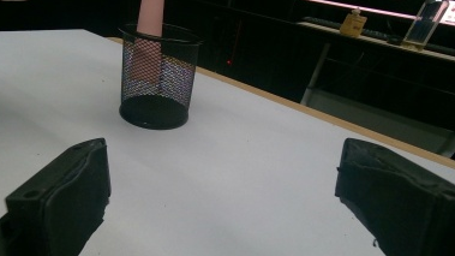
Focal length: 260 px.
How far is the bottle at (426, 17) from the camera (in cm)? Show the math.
Real size ≈ 8.1 cm
Endpoints: (418, 12), (437, 24)
Size in pixels = √((437 − 418)² + (24 − 12)²) = 22 px
Distance = focal length × real size ÷ size in pixels = 260 × 8.1 ÷ 22 = 95.7 cm
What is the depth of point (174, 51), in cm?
25.2
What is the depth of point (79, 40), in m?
0.55
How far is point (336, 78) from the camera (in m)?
1.57
